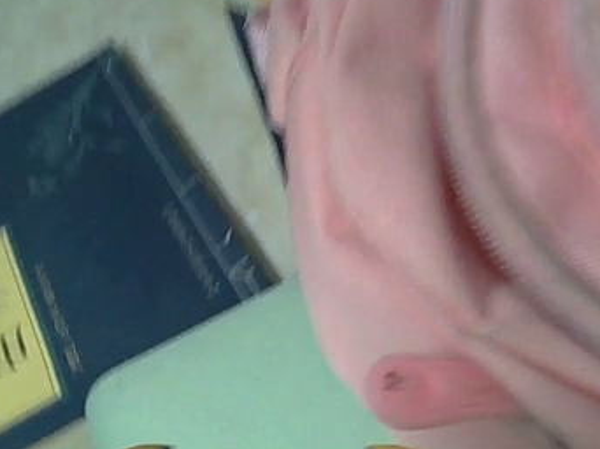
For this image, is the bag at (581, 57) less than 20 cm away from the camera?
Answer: yes
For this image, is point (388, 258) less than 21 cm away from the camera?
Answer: yes
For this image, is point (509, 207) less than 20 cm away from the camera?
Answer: yes
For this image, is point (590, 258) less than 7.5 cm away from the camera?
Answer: no
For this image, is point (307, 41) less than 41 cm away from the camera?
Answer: yes
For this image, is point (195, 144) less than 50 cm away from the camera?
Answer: yes
